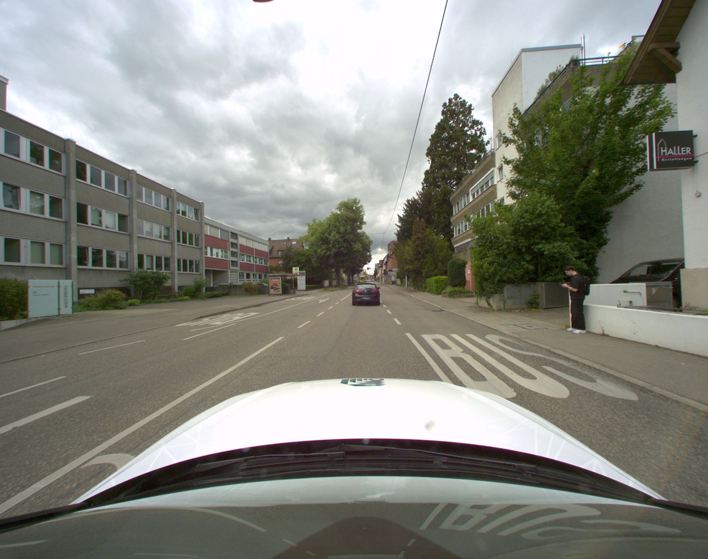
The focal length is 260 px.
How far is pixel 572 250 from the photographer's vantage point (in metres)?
10.4

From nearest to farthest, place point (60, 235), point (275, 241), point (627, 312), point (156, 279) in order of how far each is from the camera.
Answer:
1. point (627, 312)
2. point (60, 235)
3. point (156, 279)
4. point (275, 241)

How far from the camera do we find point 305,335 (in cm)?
734

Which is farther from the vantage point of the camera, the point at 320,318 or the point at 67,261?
the point at 67,261

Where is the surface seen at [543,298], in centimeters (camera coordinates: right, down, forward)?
(774, 85, 1110)

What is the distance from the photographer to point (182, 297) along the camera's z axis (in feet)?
89.0

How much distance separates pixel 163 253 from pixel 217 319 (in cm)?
2076

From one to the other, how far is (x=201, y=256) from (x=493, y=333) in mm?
35760

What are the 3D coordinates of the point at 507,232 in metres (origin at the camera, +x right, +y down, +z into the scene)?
(6.13, -1.84, 10.93)

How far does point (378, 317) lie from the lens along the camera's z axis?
34.9 ft

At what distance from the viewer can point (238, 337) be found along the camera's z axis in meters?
7.56

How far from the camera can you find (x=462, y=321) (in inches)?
377

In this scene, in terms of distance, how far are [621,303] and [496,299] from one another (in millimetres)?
4731

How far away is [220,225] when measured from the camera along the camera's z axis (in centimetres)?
3967

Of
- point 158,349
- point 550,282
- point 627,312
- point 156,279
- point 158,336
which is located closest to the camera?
point 627,312

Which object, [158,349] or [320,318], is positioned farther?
[320,318]

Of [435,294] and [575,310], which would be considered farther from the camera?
[435,294]

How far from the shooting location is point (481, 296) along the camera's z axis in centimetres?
1333

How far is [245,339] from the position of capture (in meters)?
7.24

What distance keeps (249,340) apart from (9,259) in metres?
21.5

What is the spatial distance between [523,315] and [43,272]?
28.2 m

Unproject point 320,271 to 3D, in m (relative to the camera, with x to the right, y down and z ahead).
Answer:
(-8.21, -1.36, 56.03)

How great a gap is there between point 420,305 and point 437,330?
332 inches
